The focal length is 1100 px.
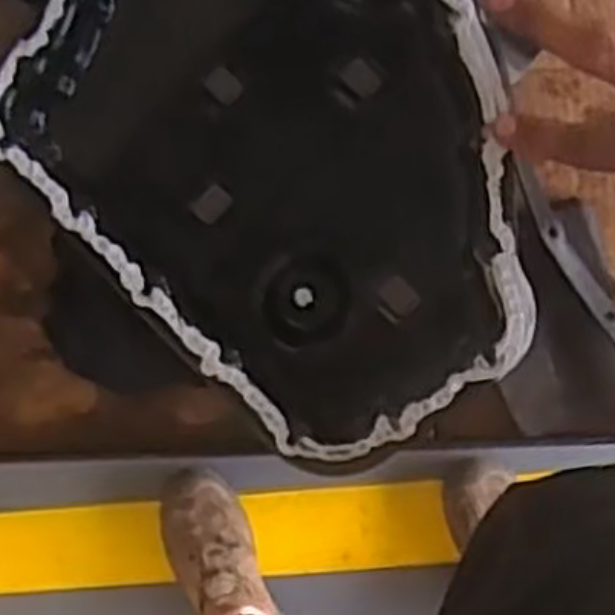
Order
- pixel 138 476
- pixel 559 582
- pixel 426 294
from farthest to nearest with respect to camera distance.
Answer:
pixel 138 476 > pixel 426 294 > pixel 559 582

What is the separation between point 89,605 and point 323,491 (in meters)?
0.343

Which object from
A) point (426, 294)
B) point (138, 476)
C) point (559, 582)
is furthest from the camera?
point (138, 476)

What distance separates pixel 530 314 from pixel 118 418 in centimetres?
23.6

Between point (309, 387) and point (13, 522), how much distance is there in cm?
94.6

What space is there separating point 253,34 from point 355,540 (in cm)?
88.1

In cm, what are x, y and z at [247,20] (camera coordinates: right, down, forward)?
(-3.3, -15.5, 60.3)

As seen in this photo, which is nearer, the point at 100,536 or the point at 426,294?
the point at 426,294

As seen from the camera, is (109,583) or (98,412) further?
(109,583)

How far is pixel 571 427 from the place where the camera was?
0.557m

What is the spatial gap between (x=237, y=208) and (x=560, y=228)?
17.0cm

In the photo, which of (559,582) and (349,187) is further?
(349,187)

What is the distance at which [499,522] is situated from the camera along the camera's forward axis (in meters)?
0.508

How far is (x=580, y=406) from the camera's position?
560 millimetres

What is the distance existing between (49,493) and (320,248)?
0.935 m

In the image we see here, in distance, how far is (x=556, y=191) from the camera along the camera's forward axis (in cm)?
58.3

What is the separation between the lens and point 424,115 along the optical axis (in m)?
0.576

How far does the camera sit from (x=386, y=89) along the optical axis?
58.5 centimetres

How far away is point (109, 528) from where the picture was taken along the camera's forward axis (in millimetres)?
1398

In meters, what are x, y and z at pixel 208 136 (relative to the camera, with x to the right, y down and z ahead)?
(-0.053, -0.092, 0.600)

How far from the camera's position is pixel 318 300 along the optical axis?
22.61 inches

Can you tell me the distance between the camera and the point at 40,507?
1.411 m

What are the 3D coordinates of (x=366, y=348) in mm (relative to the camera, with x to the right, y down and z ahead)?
(31, 21, 567)
